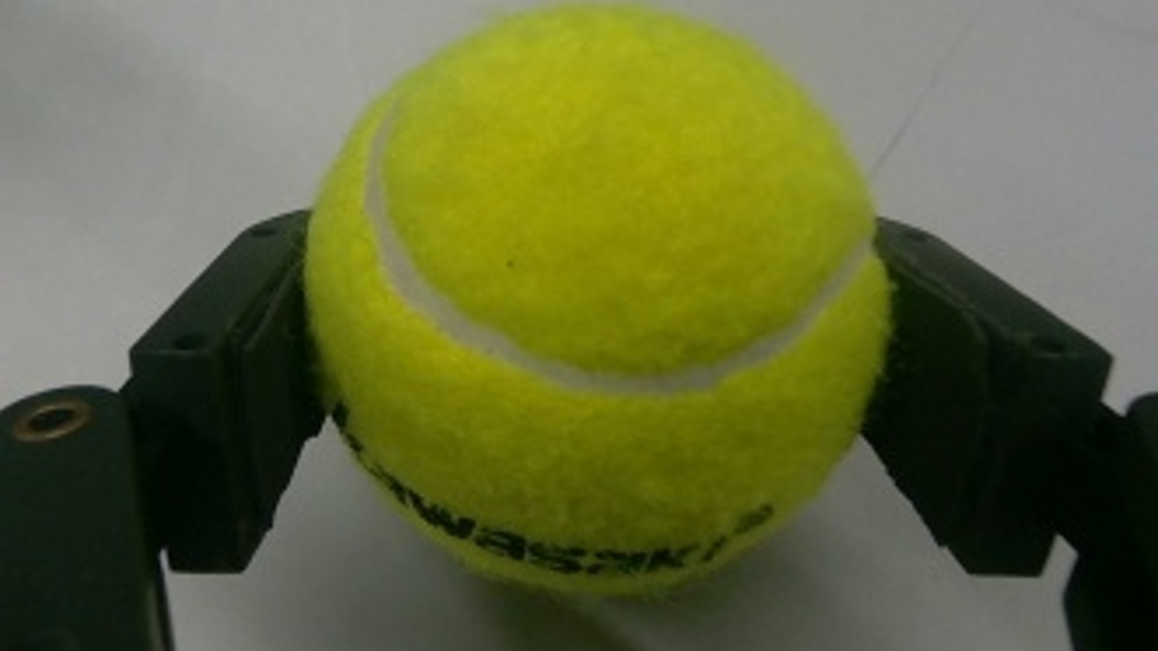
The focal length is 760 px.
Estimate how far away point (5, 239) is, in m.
0.153
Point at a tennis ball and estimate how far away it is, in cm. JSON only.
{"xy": [596, 285], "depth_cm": 5.4}
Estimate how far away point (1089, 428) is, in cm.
6.5
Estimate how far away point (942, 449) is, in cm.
7.4
